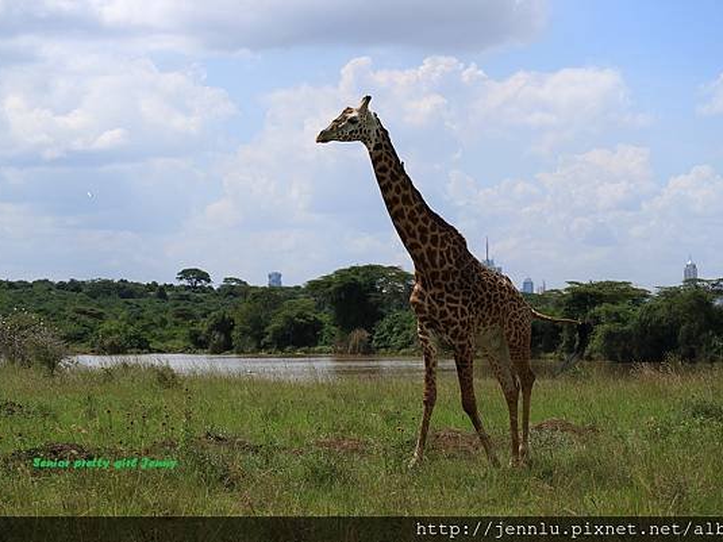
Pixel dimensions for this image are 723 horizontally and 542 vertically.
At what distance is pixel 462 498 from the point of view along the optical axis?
22.5ft

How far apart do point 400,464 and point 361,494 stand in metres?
1.13

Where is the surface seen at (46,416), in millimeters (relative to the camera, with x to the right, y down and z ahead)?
(-3757, 1741, 11161)

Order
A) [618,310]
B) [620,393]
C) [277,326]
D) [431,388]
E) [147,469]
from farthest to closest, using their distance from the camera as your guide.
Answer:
[277,326] > [618,310] > [620,393] > [431,388] > [147,469]

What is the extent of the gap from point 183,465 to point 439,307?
8.76 feet

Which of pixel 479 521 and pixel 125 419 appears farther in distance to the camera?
pixel 125 419

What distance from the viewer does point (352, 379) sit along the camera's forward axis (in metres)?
17.9

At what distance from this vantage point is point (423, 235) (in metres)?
8.67

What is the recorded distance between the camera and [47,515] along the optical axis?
5.91 meters

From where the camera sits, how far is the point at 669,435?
9.77 metres

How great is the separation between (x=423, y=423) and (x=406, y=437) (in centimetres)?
145

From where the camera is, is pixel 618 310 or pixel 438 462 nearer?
pixel 438 462

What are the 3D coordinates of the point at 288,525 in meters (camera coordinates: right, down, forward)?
(-0.44, 1.55, 5.71)

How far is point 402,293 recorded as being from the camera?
56.8 meters

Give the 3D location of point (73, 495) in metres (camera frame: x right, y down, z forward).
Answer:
(-1.96, 1.53, 6.37)

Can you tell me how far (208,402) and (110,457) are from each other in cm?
536

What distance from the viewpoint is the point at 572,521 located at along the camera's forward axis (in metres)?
5.92

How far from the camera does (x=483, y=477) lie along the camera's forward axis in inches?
299

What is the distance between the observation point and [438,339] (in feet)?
29.5

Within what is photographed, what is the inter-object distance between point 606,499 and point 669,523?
2.66ft

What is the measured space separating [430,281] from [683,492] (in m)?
2.92

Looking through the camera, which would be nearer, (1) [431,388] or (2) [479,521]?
(2) [479,521]

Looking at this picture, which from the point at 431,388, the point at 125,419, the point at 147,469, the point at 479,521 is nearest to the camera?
the point at 479,521
